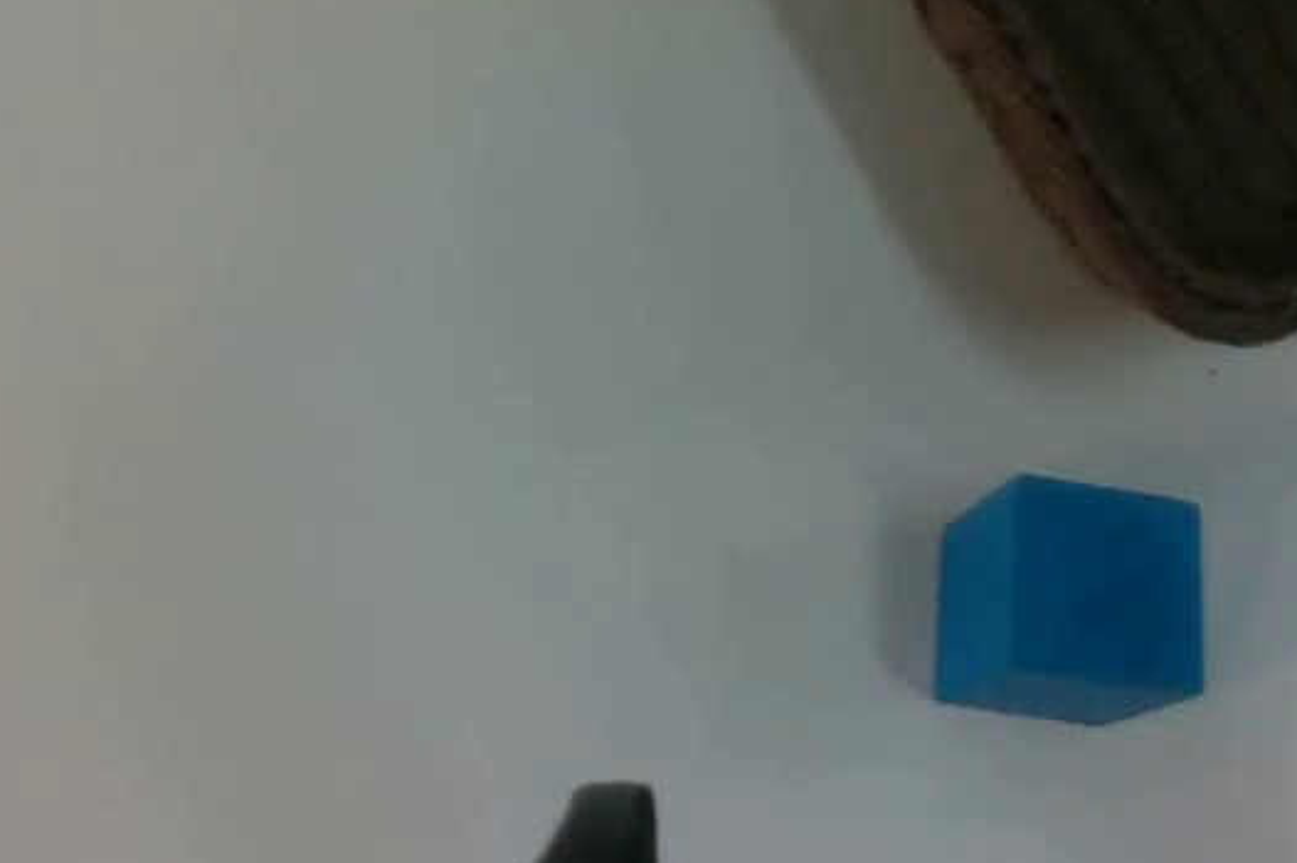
Estimate how far from the lens the blue cube seen at x=1071, y=617 is. (Unit: cm) Number only. Answer: 35.9
The blue cube seen at x=1071, y=617: how wide? (Unit: cm) Number only. Answer: 6.6
